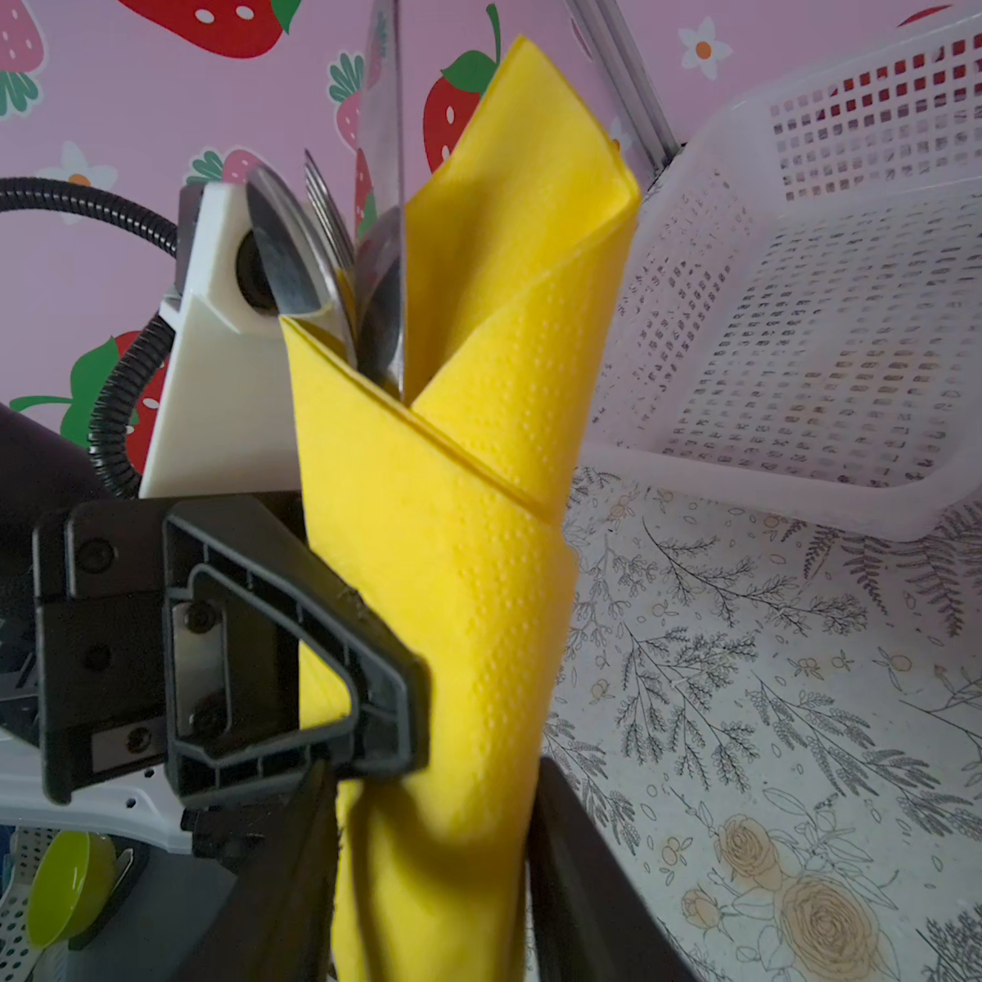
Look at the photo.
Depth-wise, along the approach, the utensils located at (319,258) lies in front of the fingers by 2.1 inches.
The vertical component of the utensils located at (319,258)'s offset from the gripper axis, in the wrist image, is 3.0 inches up.
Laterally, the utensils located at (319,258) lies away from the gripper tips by 0.8 inches left.
